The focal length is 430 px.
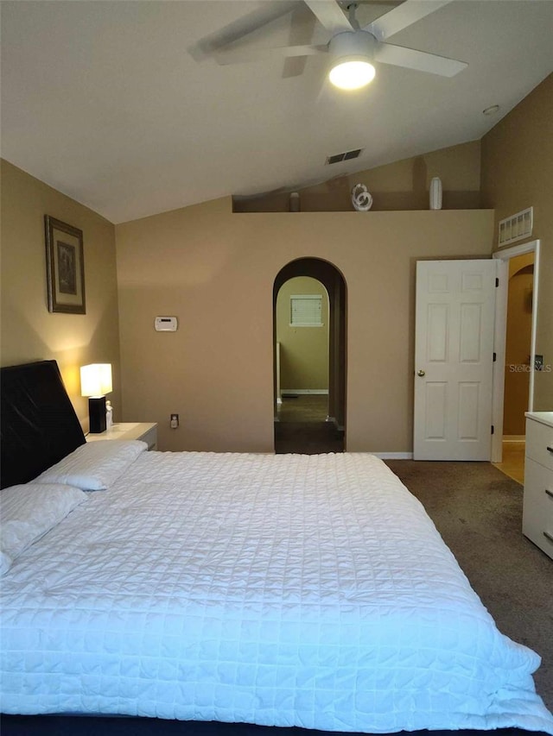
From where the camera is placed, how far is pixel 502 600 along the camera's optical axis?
221 centimetres

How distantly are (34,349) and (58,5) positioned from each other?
1801mm

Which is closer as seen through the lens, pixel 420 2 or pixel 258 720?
pixel 258 720

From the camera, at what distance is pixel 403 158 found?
453 cm

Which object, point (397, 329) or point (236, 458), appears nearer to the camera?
point (236, 458)

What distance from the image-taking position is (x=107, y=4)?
5.49 ft

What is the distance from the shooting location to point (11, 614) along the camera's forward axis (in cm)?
125

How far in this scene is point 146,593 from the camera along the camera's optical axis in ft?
4.28

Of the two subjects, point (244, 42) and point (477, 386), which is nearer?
point (244, 42)

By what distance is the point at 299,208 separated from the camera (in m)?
4.60

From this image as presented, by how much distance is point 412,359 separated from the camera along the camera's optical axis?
4.43 meters

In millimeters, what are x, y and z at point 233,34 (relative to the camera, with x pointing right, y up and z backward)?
(-205, 1599, -2080)

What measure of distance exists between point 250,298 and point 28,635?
347 centimetres

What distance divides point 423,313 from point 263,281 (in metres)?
1.61

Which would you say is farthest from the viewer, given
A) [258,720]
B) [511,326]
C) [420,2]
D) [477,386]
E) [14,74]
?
[511,326]

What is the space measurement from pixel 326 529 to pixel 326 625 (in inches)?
19.2

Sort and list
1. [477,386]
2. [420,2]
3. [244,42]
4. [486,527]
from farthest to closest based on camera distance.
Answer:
[477,386] → [486,527] → [244,42] → [420,2]

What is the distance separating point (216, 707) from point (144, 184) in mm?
3453

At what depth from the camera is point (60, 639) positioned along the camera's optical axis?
121 cm

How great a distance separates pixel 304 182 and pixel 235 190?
0.76 m

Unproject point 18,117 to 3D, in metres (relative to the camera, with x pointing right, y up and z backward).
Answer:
(-1.27, 1.24, -2.14)

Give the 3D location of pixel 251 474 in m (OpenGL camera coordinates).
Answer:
(-0.14, -0.57, -2.32)

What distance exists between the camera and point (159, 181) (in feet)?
11.5
